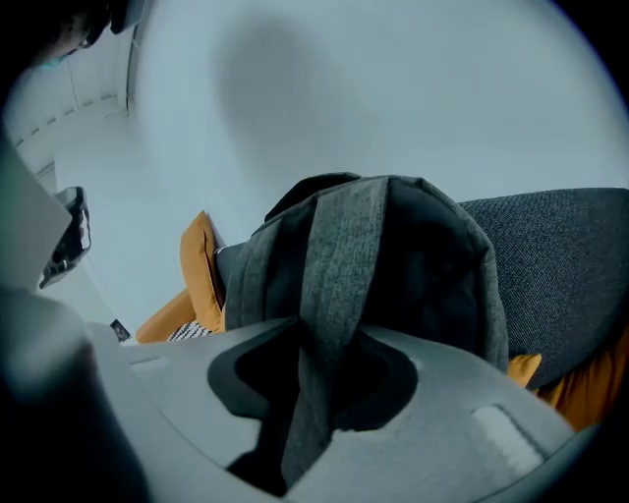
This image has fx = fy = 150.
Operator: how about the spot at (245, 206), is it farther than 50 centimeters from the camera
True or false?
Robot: false
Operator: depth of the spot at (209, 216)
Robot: 48.7 centimeters
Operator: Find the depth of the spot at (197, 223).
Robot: 48.7 centimeters
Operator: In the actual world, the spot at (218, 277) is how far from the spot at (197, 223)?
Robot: 23.1 centimeters
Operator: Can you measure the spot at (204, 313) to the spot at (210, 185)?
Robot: 53.8 centimeters
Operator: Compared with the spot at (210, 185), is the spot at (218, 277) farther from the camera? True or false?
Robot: true
